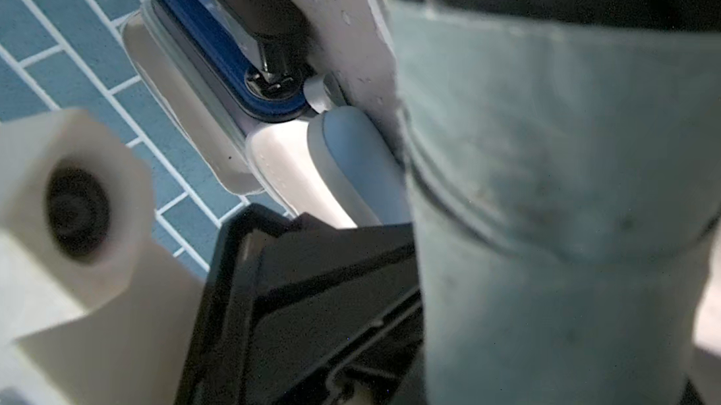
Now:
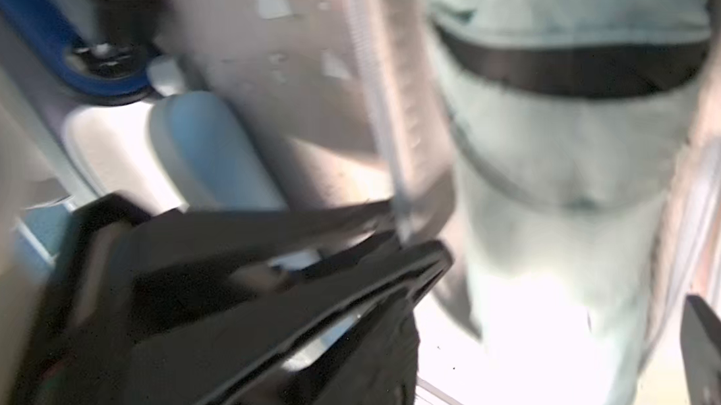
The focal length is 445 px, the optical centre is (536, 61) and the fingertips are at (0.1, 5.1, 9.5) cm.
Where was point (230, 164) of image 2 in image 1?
[370, 173]
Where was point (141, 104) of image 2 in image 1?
[299, 120]
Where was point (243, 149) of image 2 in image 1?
[383, 154]
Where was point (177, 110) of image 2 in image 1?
[329, 123]
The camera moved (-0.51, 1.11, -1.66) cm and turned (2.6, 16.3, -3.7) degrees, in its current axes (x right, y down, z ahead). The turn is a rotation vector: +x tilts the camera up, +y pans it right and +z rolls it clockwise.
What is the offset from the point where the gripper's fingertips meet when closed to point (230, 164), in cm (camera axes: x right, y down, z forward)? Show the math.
Match in image 1: (370, 173)
Lens distortion: small
Corrected for the turn = (370, 173) rotated by (-2.6, -16.3, 3.7) degrees = (190, 199)
Shift in x = 190 - 230 = -40 px
Pixels from centre = 190 - 536 = -346 px
Depth = (focal length * move right - pixels from centre * move ahead) / shift = (445 * (-0.51) - (-346) * (-1.66)) / (-40) = (-226.95 - 574.36) / (-40) = -801.31 / (-40) = 20.0 cm
Right of the camera: about -13.8 cm
Down from the camera: about 4.3 cm
Offset = (right, down, depth) - fingertips = (-13.8, 4.3, 20.0) - (0.1, 5.1, 9.5) = (-13.9, -0.8, 10.5) cm
Would closing now pinch that exact spot? no
